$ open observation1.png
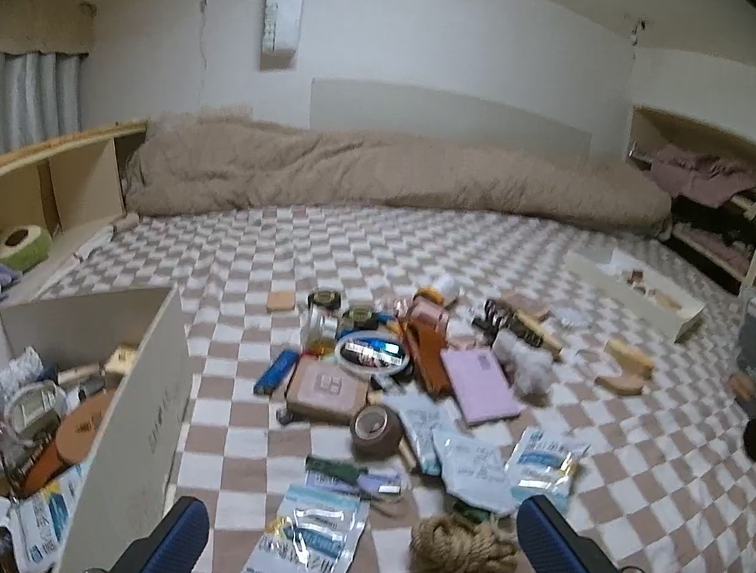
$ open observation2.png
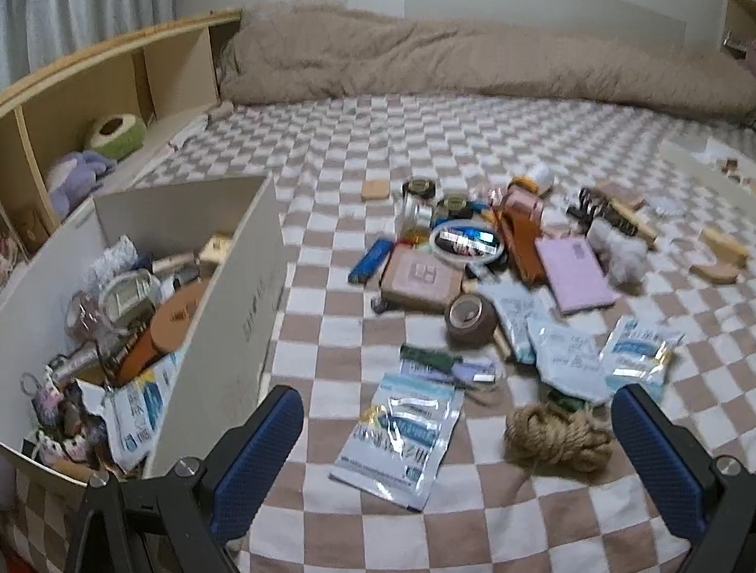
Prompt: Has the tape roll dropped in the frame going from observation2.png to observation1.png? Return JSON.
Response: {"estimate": "yes"}

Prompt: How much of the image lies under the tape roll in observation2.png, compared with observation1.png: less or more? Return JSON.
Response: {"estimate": "more"}

